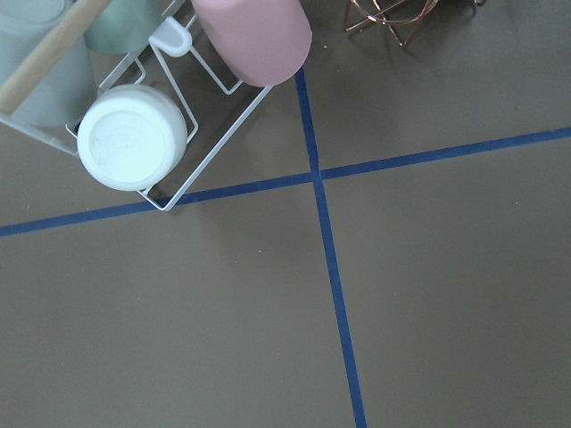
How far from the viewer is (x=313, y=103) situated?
1.362 ft

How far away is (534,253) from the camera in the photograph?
39.9 centimetres

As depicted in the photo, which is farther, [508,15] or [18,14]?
[508,15]

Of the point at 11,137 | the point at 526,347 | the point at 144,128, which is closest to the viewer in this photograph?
the point at 144,128

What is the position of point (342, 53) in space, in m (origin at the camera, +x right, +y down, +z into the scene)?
(0.056, -0.164, 0.417)

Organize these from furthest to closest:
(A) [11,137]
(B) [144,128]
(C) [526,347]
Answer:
(A) [11,137]
(C) [526,347]
(B) [144,128]

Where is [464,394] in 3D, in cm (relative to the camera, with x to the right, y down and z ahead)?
(16.9, 16.9, 39.3)

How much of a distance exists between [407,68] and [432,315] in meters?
0.24

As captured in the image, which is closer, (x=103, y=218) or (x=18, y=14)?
(x=18, y=14)

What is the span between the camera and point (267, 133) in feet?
1.36

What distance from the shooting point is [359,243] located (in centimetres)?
40.5

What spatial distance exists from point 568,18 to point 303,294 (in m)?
0.38

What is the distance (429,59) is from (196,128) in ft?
0.79

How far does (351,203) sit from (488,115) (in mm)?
161

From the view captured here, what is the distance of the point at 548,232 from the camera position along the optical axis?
40.0 centimetres

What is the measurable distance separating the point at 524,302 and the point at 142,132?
372 millimetres

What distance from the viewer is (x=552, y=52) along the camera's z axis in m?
0.41

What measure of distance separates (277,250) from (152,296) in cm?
13.2

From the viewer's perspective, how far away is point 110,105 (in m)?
0.25

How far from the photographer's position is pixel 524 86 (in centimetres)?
41.0

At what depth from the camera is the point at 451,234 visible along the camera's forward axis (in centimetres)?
40.3

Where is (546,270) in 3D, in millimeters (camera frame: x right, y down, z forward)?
(250, 52, 398)

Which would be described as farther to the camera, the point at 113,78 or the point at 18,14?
the point at 113,78
